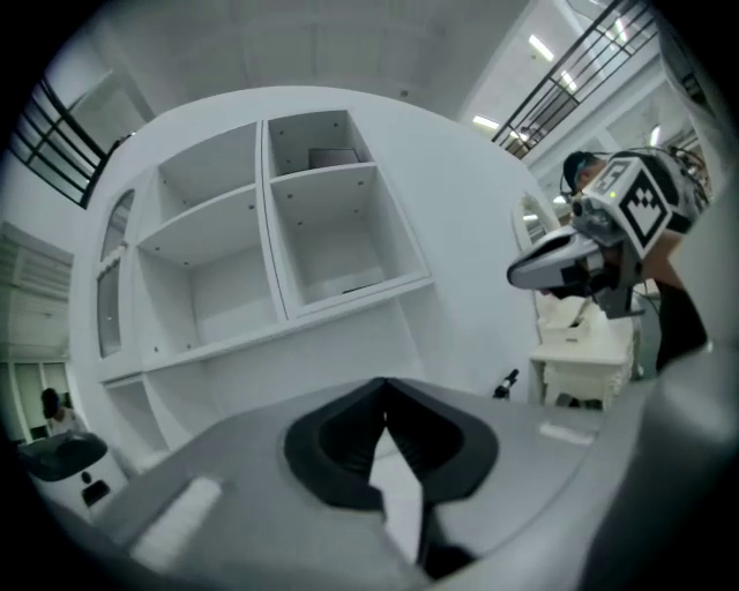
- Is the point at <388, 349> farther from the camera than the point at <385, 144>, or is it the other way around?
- The point at <385, 144>.
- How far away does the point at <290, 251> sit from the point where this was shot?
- Approx. 40.6 centimeters.
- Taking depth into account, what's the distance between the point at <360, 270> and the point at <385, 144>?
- Approx. 72.3 centimeters.
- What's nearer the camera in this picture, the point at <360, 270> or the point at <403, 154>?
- The point at <360, 270>.
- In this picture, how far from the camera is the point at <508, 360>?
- Approx. 65.2 centimeters.
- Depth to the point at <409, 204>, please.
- Approx. 68.6 centimeters.
